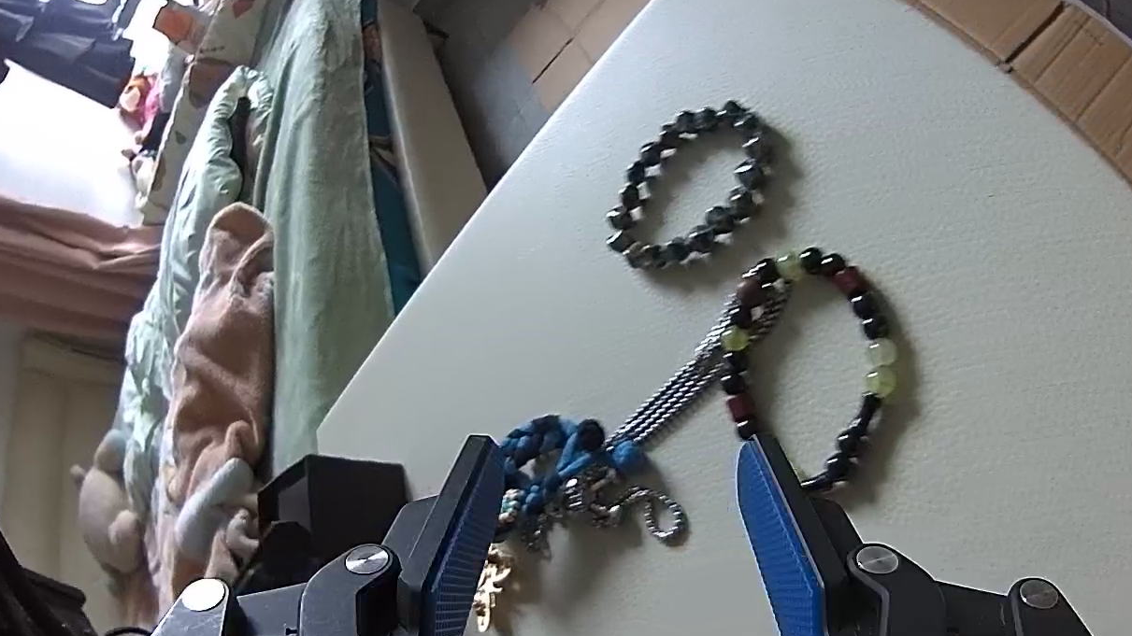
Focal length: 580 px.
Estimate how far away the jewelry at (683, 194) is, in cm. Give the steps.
Physical size ≈ 7.0 cm
Edges: (623, 255), (760, 118)
Size in pixels = sqrt((760 - 623)^2 + (255 - 118)^2) = 194 px
Depth = focal length * physical size / size in pixels = 580 * 7.0 / 194 = 20.9 cm
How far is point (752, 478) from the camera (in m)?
0.105
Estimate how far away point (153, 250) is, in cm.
154.0
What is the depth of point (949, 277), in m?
0.139
